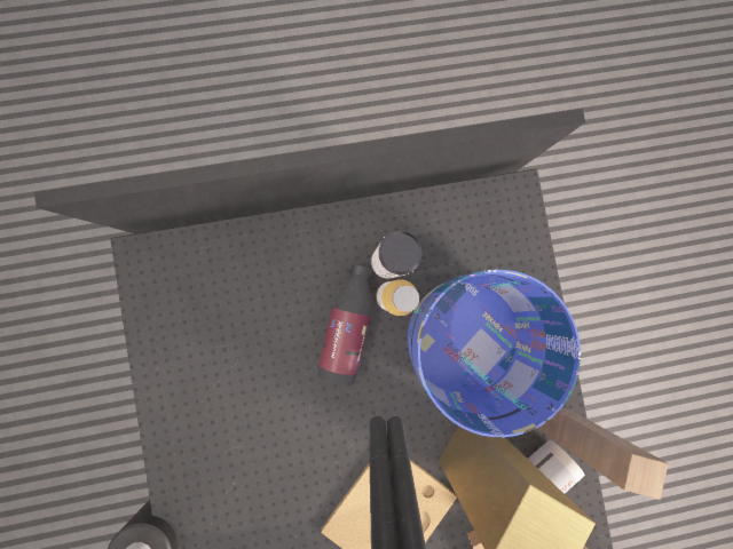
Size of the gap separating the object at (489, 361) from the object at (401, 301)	1 centimetre
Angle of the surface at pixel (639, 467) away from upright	90 deg
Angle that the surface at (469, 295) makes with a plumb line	90 deg
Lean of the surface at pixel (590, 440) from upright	0 deg
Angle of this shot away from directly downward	4 deg
